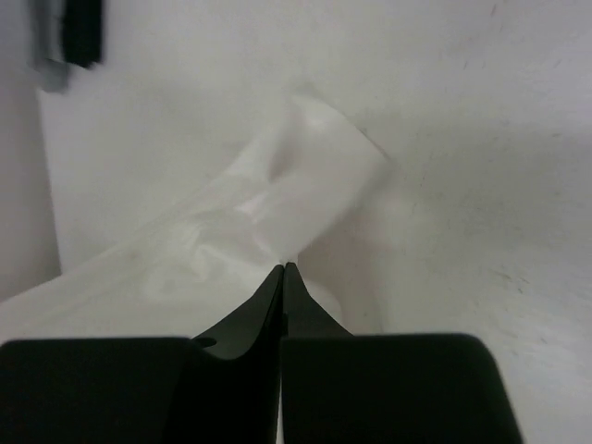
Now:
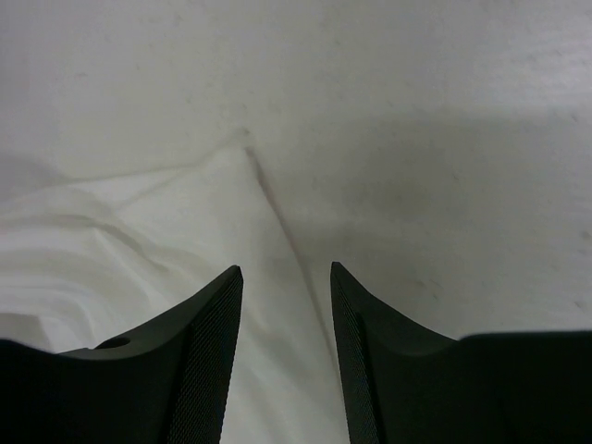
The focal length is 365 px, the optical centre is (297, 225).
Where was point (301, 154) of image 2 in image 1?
[423, 163]
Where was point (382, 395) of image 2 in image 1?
on the gripper
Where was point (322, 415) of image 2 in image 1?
hidden
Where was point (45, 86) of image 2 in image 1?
[185, 72]
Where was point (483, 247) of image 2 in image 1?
[579, 263]
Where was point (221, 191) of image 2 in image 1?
[341, 184]
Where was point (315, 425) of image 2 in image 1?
hidden
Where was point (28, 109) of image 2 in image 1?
[164, 89]
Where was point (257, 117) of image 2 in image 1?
[388, 126]
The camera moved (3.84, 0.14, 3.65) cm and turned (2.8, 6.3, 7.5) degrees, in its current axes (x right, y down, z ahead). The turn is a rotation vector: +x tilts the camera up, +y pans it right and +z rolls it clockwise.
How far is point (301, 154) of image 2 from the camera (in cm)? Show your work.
Match in image 1: (423, 163)
Lens distortion: small
Without the rotation = (423, 163) rotated by (-2.8, -6.3, -7.5) degrees = (371, 170)
Shift in x = 371 - 301 = 70 px
Pixels from centre = 371 - 297 = 74 px
Depth = (focal length * move right - pixels from centre * move ahead) / shift = (365 * 3.84 - 74 * 3.65) / 70 = (1401.6 - 270.1) / 70 = 1131.5 / 70 = 16.2 cm
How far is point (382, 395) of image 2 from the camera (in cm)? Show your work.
Match in image 1: it moves with the camera, so can't triangulate
Depth by eye: about 6.3 cm
